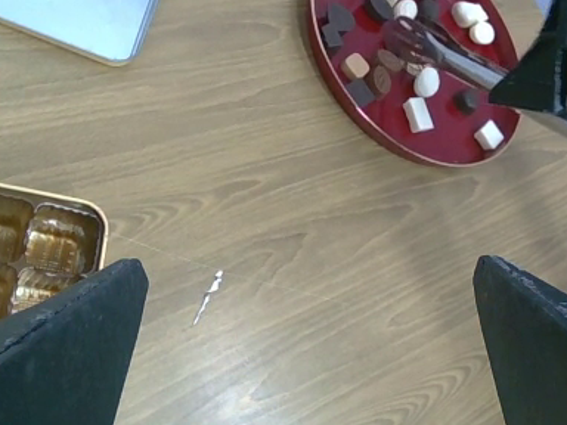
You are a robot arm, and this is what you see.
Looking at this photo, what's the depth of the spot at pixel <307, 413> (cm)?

Approximately 47.0 centimeters

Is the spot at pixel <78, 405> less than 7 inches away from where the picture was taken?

Yes

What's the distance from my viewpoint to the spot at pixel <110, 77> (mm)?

Approximately 475 millimeters

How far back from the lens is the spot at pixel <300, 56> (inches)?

Approximately 22.6 inches

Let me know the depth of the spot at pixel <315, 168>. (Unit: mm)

Approximately 542 millimeters

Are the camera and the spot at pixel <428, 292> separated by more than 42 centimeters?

Yes

